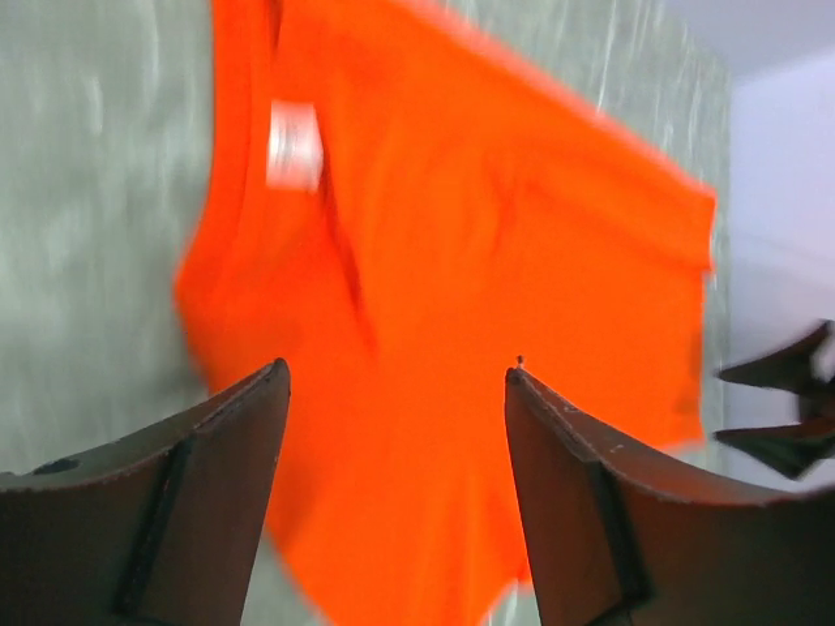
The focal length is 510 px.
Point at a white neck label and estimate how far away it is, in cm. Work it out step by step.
Position in the image: (294, 149)
Edges: (292, 187), (300, 104)
Size in the image = sqrt((300 - 292)^2 + (187 - 104)^2) = 83 px
True size ≈ 4.5 cm
Depth = focal length * true size / size in the image = 510 * 4.5 / 83 = 27.7 cm
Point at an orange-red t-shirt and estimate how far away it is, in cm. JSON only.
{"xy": [483, 224], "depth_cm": 36.2}
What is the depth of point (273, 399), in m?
0.134
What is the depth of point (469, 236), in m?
0.353
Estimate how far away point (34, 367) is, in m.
0.197
